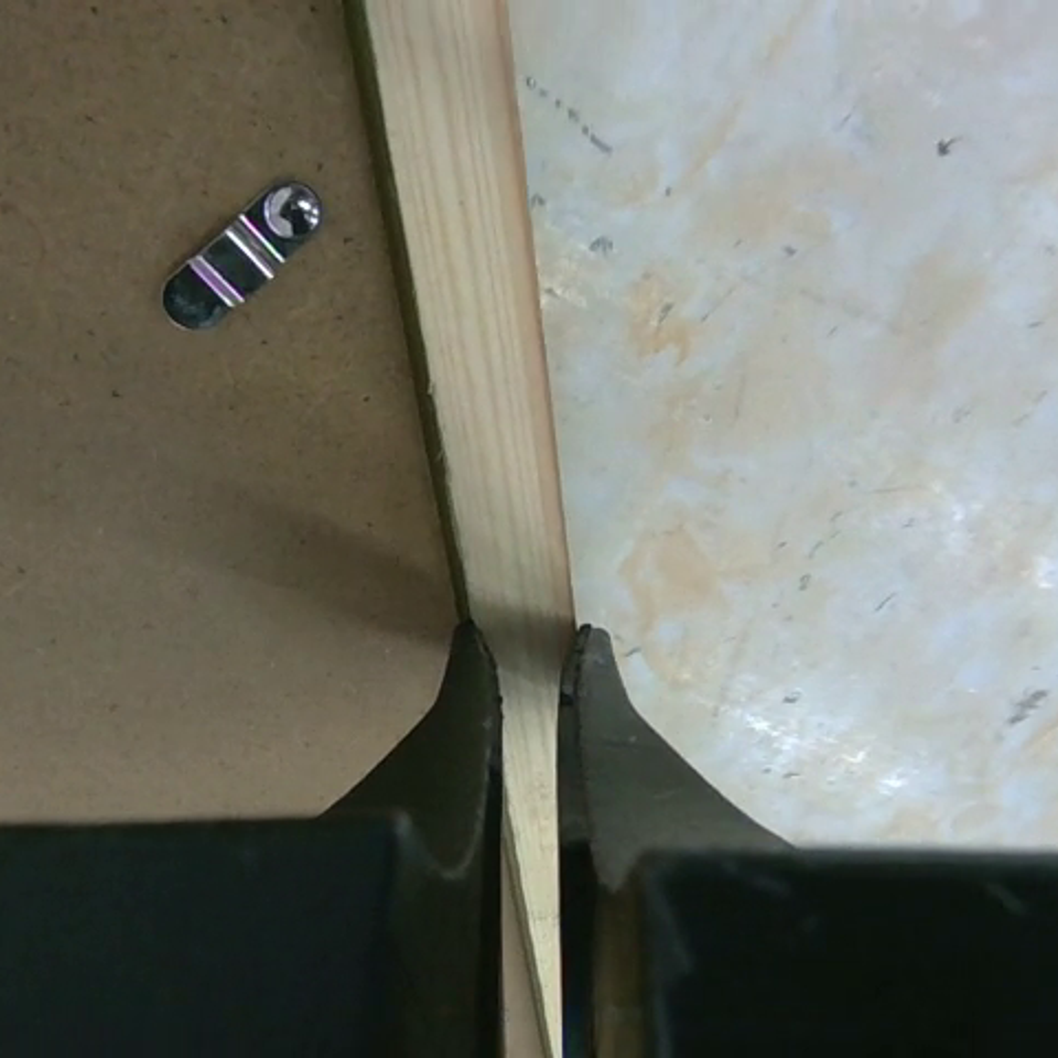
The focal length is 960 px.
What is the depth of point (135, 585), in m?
0.147
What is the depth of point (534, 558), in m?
0.145
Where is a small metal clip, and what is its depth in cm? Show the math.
Location: (236, 263)
Edges: (172, 320), (313, 194)
Size in the image = sqrt((313 - 172)^2 + (320 - 194)^2) = 189 px
Actual size: about 2.6 cm
Depth = focal length * actual size / size in the image = 960 * 2.6 / 189 = 13.2 cm
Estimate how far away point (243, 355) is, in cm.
13.4
